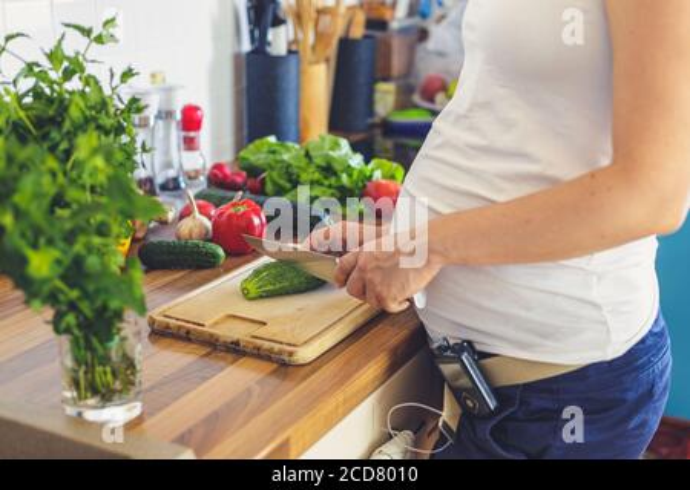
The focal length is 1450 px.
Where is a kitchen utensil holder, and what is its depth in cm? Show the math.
Position in the image: (354, 86)
Opposite edges: (348, 132), (359, 39)
Apparent size = sqrt((359 - 348)^2 + (132 - 39)^2) = 94 px
Physical size ≈ 20.0 cm
Depth = focal length * physical size / apparent size = 1450 * 20.0 / 94 = 308.5 cm
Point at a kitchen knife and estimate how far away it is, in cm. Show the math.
Position in the image: (308, 261)
Opposite edges: (243, 236), (425, 302)
Apparent size = sqrt((425 - 243)^2 + (302 - 236)^2) = 194 px
Physical size ≈ 26.3 cm
Depth = focal length * physical size / apparent size = 1450 * 26.3 / 194 = 196.6 cm
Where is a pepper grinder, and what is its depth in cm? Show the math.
Position in the image: (167, 144)
Opposite edges: (166, 84), (169, 196)
Apparent size = sqrt((169 - 166)^2 + (196 - 84)^2) = 112 px
Physical size ≈ 19.6 cm
Depth = focal length * physical size / apparent size = 1450 * 19.6 / 112 = 253.8 cm
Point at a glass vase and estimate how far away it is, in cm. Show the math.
Position in the image: (103, 374)
Opposite edges: (92, 421), (126, 317)
Apparent size = sqrt((126 - 92)^2 + (421 - 317)^2) = 109 px
Physical size ≈ 12.6 cm
Depth = focal length * physical size / apparent size = 1450 * 12.6 / 109 = 167.6 cm
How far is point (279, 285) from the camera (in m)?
1.985
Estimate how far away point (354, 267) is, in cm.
188.7
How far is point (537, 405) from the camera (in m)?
1.809
